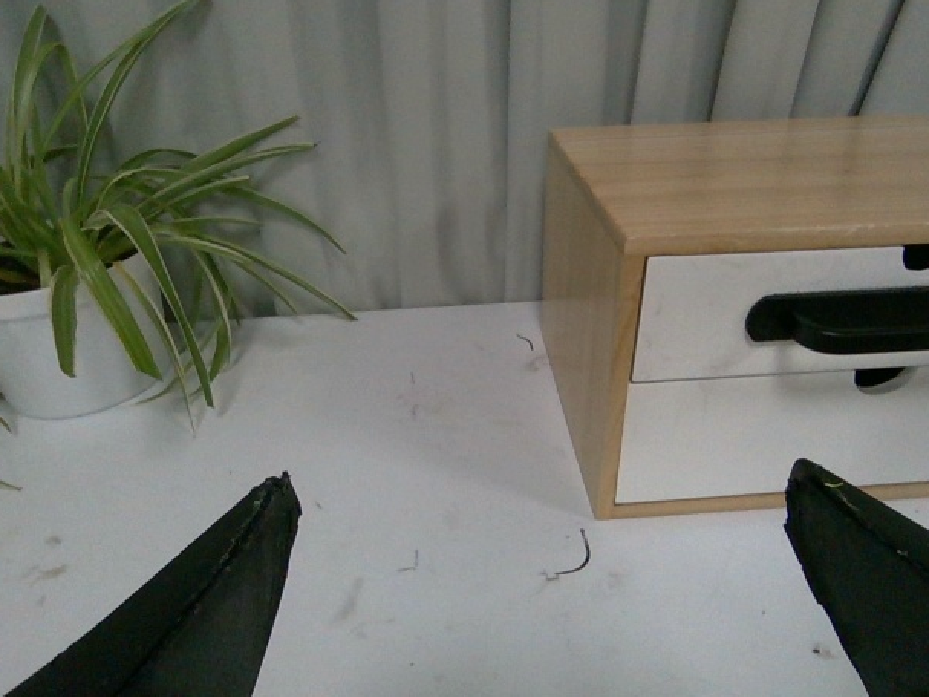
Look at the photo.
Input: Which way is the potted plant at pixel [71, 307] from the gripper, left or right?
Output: left
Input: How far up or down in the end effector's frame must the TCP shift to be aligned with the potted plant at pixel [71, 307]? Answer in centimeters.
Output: down by 10.9
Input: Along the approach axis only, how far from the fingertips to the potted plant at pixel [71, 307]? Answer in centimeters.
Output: 27.2
